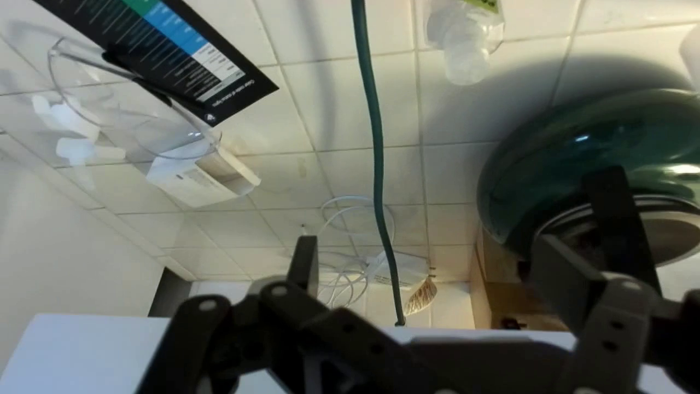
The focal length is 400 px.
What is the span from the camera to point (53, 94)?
37.3 centimetres

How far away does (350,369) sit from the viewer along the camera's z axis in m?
0.082

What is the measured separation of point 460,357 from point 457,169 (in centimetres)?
34.9

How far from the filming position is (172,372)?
8.5cm

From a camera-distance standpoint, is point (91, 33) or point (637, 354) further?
point (91, 33)

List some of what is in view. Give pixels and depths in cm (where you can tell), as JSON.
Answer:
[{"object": "dark green pot", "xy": [579, 143], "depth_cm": 29.6}, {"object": "bottle", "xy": [465, 44]}]

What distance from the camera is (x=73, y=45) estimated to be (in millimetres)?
323

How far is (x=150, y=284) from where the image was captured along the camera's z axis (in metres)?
0.673

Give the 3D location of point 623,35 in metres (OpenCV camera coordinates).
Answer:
(0.189, -0.115, 0.281)

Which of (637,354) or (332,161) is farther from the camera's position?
(332,161)

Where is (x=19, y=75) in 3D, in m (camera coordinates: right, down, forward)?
(-0.296, -0.111, 0.357)

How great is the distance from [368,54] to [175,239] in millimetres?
485

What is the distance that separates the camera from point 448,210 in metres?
0.490

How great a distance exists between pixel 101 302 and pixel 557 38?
2.090 feet

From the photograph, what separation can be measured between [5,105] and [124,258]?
292mm

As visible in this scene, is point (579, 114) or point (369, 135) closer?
point (579, 114)

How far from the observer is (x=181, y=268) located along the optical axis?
0.720 metres

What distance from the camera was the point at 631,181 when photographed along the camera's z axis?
28.6 centimetres
